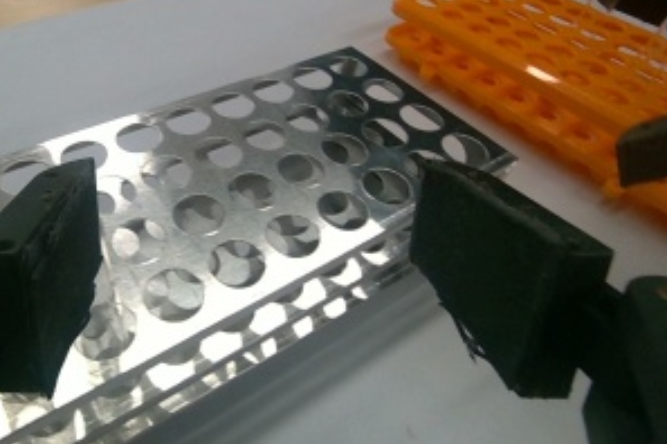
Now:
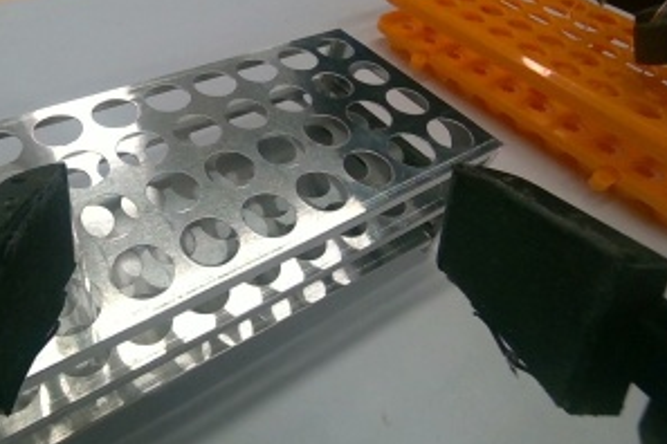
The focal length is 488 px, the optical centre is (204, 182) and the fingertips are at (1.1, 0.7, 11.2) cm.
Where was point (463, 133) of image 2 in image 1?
[478, 148]
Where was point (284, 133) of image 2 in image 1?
[302, 153]
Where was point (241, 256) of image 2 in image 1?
[267, 277]
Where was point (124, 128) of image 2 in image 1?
[147, 153]
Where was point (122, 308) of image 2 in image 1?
[154, 331]
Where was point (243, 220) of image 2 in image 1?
[268, 241]
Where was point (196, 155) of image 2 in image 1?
[218, 178]
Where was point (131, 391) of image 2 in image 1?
[159, 412]
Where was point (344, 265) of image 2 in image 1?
[364, 281]
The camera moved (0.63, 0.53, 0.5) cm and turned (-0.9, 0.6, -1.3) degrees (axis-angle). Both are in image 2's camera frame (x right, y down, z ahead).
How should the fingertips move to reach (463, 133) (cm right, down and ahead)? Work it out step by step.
In image 1: (478, 148)
Lens distortion: small
Corrected for the turn = (478, 148) rotated by (0.9, -0.6, 1.3) degrees = (472, 147)
Shift in y = 147 - 133 = 14 px
Pixels from centre = 147 - 182 = -35 px
Depth = (focal length · move down - pixels from centre · move ahead) / shift = (488 · 0.53 - (-35) · 0.5) / 14 = (258.64 - (-17.5)) / 14 = 276.14 / 14 = 19.7 cm
Right of the camera = (x - centre x) · depth / focal length = (463 - 204) · 19.7 / 488 = 10.5 cm
Down from the camera = (y - centre y) · depth / focal length = (133 - 182) · 19.7 / 488 = -2.0 cm
Offset = (right, down, depth) - fingertips = (10.5, -2.0, 19.7) - (1.1, 0.7, 11.2) = (9.4, -2.7, 8.5) cm
Between the fingers? no
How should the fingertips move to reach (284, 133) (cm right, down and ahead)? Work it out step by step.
In image 1: (302, 153)
Lens distortion: small
Corrected for the turn = (302, 153) rotated by (0.9, -0.6, 1.3) degrees = (298, 148)
Shift in y = 148 - 133 = 15 px
Pixels from centre = 148 - 182 = -34 px
Depth = (focal length · move down - pixels from centre · move ahead) / shift = (488 · 0.53 - (-34) · 0.5) / 15 = (258.64 - (-17)) / 15 = 275.64 / 15 = 18.4 cm
Right of the camera = (x - centre x) · depth / focal length = (284 - 204) · 18.4 / 488 = 3.0 cm
Down from the camera = (y - centre y) · depth / focal length = (133 - 182) · 18.4 / 488 = -1.8 cm
Offset = (right, down, depth) - fingertips = (3.0, -1.8, 18.4) - (1.1, 0.7, 11.2) = (1.9, -2.5, 7.2) cm
Between the fingers? no
